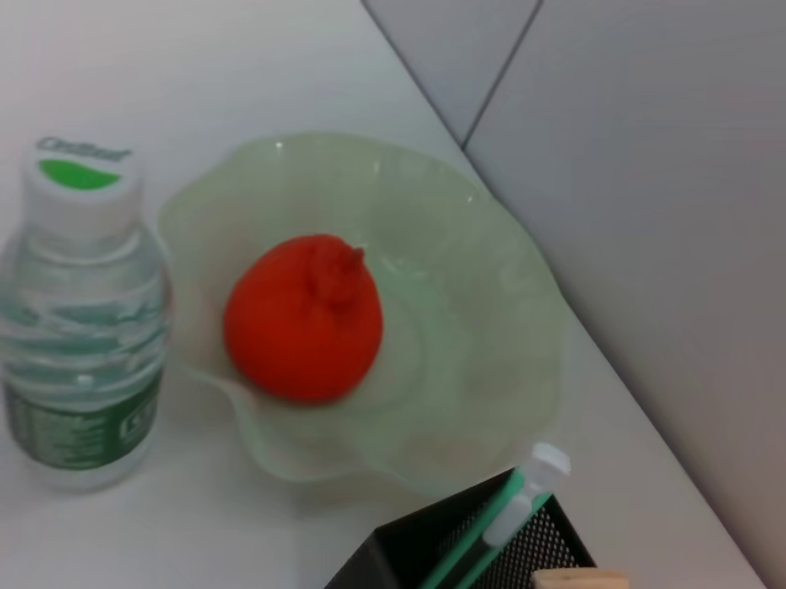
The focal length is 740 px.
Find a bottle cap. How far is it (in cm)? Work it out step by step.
Pixel: (80, 183)
Endpoints: (77, 238), (85, 140)
Size in the image = sqrt((85 - 77)^2 + (238 - 140)^2) = 98 px
Actual size ≈ 2.9 cm
Depth = focal length * actual size / size in the image = 740 * 2.9 / 98 = 21.9 cm
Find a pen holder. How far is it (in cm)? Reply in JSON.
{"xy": [402, 551], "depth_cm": 24.7}
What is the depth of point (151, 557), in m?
0.32
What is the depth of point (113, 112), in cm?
46.3
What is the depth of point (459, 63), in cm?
53.5
